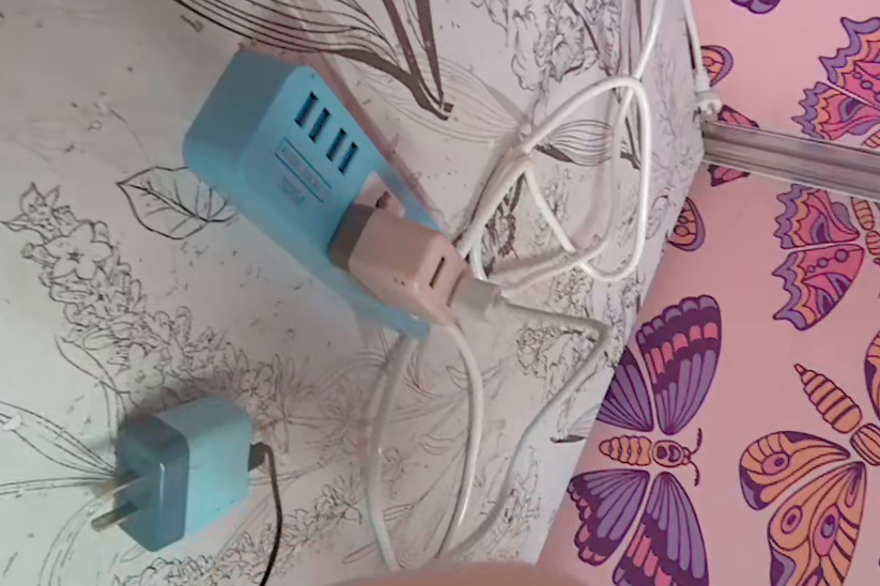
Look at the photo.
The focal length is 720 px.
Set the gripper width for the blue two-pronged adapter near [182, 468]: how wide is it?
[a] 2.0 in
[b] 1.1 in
[a] 2.0 in
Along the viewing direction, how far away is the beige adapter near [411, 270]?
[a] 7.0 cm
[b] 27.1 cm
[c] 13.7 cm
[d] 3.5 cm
[b] 27.1 cm
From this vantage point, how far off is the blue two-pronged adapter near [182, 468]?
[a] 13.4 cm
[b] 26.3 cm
[b] 26.3 cm
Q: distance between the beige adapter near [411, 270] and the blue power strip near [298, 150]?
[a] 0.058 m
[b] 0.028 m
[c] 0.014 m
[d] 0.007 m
[a] 0.058 m
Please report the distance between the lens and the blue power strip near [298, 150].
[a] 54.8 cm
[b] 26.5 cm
[b] 26.5 cm
